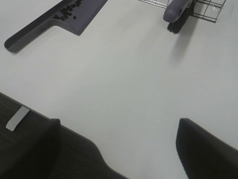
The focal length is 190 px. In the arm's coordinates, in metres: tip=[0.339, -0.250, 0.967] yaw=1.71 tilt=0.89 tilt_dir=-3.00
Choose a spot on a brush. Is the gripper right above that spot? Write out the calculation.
Brush: pixel (177, 13)
Going straight down, the gripper lands at: (116, 168)
Offset right in the picture ≈ 0.114 m
Offset up in the picture ≈ 0.257 m
Picture right, in the arm's axes = (cos(yaw), sin(yaw)) = (cos(1.71), sin(1.71)) = (-0.139, 0.990)
Picture up, in the arm's axes = (-sin(yaw), cos(yaw)) = (-0.990, -0.139)
Move = offset right × picture right + offset up × picture up = 0.114 × (-0.139, 0.990) + 0.257 × (-0.990, -0.139) = (-0.270, 0.077) m
New position = tip + move = (0.339, -0.250) + (-0.270, 0.077) = (0.069, -0.173) m
Length of the move = √((-0.270)² + 0.077²) = 0.281 m
Lined up (within 0.02 m)? 0.281 ≥ 0.02, so no
